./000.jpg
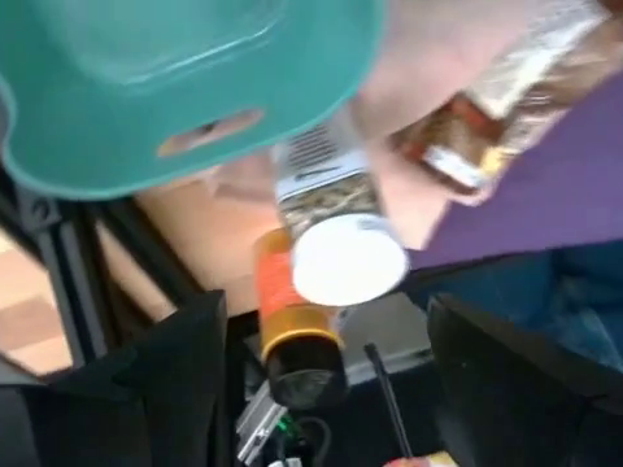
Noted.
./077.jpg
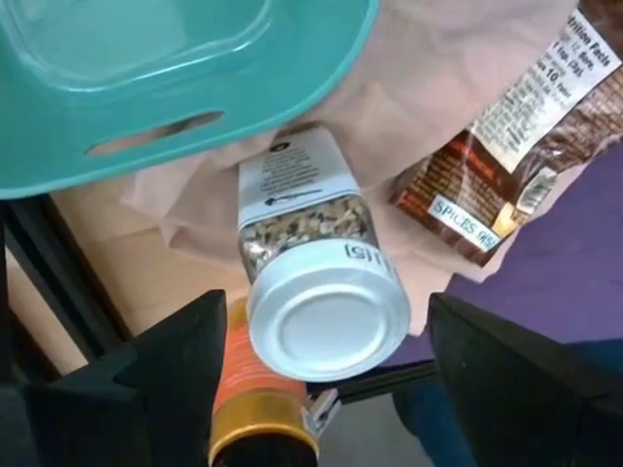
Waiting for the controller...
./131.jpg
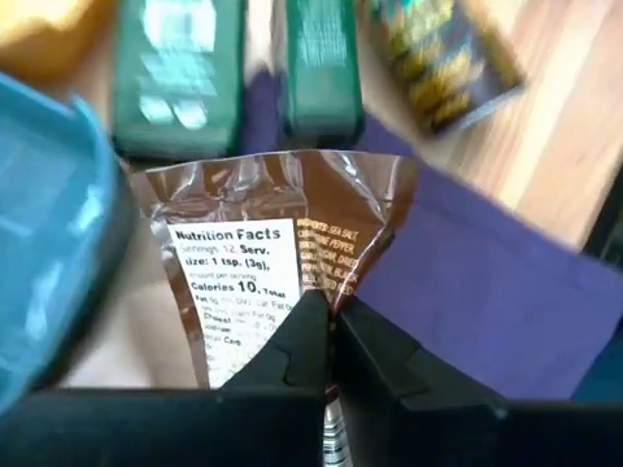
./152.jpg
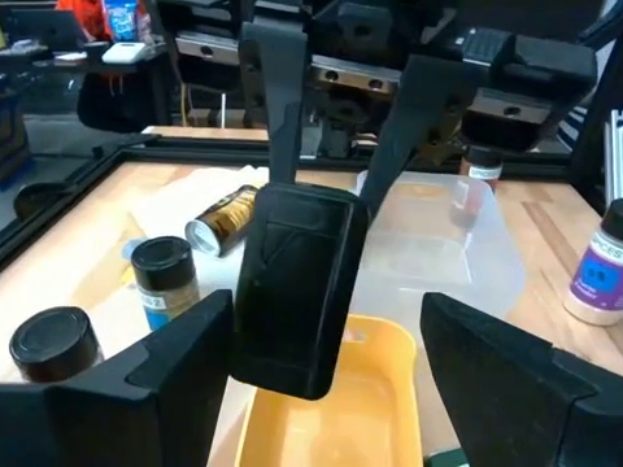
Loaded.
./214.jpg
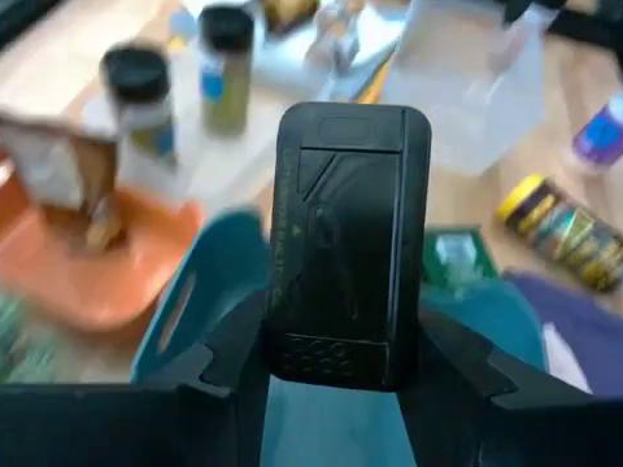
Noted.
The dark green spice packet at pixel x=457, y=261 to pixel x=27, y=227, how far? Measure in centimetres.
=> Roughly 32.5 cm.
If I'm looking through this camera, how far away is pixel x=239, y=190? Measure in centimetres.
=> 36.6 cm or so.
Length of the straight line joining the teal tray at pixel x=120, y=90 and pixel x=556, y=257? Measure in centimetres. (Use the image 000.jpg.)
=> Straight line: 62.2 cm.
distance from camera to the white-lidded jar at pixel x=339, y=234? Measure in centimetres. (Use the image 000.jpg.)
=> It's about 15.5 cm away.
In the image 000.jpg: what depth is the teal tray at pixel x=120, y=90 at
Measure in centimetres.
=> 19.9 cm.
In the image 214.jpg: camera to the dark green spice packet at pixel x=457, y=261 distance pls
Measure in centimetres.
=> Maybe 33.2 cm.
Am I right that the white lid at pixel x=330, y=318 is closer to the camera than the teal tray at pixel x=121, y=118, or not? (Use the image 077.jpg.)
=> yes
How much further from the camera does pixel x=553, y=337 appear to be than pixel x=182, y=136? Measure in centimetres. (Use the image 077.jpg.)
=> Around 15.4 cm, I think.
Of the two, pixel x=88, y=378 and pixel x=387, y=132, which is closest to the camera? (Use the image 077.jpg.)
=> Pixel x=88, y=378, it seems.
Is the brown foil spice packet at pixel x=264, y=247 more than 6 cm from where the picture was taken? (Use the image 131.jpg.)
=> yes
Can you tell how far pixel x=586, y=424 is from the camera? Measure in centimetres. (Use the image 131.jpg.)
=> Looks like 3.6 cm.
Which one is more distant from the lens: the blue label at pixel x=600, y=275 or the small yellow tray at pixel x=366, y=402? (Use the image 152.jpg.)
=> The blue label is further.
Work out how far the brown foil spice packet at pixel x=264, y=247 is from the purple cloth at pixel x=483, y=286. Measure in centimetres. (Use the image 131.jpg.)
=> Looks like 16.2 cm.
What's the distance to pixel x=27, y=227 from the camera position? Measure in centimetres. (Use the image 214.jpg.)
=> Approximately 29.5 cm.
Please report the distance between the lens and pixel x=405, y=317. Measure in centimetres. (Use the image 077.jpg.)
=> The camera is 11.5 cm from pixel x=405, y=317.
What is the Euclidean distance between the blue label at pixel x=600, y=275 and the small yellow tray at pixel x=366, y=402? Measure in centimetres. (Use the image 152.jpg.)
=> It comes to 23.8 cm.
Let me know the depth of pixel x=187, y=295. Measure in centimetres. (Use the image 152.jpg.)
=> It's roughly 31.4 cm from the lens.
